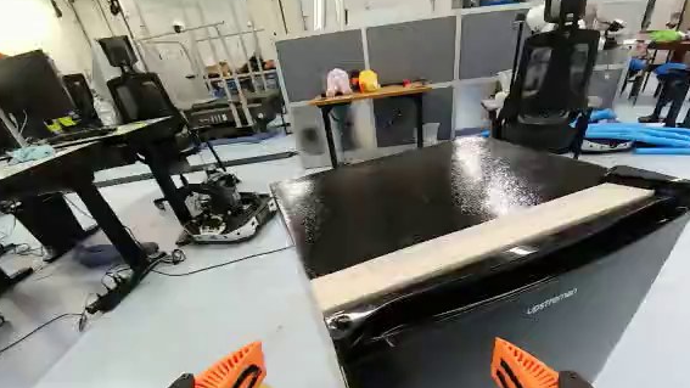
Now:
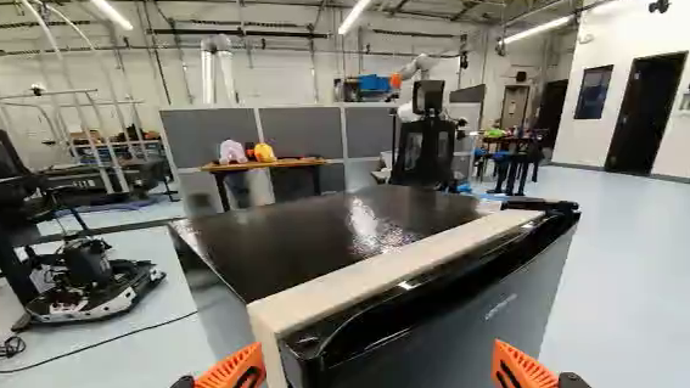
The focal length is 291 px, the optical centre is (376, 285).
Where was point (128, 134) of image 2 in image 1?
[250, 65]
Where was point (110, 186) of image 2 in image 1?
[238, 120]
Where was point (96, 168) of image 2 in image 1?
[227, 102]
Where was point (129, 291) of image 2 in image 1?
[254, 220]
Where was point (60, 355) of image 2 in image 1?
[209, 267]
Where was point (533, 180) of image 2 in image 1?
out of view
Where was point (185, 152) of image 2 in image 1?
[296, 85]
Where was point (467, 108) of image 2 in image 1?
[629, 4]
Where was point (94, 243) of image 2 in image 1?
[227, 177]
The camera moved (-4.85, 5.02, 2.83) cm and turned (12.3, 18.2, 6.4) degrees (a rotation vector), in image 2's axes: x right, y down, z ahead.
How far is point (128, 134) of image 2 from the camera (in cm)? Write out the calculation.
Match in image 1: (250, 65)
Lens distortion: small
With the camera's turn undone = (250, 65) rotated by (-12.3, -18.2, -6.4) degrees = (122, 137)
Parallax in x = 122 - 128 = -6 px, too small to triangulate
Estimated depth ≈ 458.7 cm
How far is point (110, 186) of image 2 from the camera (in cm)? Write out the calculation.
Match in image 1: (238, 120)
Lens distortion: small
With the camera's turn undone = (238, 120) rotated by (-12.3, -18.2, -6.4) degrees = (104, 190)
Parallax in x = 104 - 110 = -6 px, too small to triangulate
Estimated depth ≈ 391.3 cm
